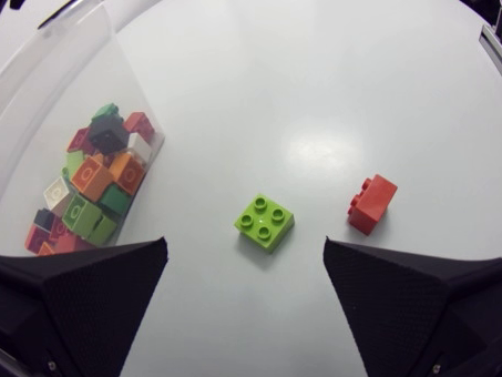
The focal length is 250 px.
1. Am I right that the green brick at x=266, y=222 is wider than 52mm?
No.
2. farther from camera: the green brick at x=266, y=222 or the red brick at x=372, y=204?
green brick
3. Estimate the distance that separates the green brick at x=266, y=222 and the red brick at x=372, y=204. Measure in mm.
75
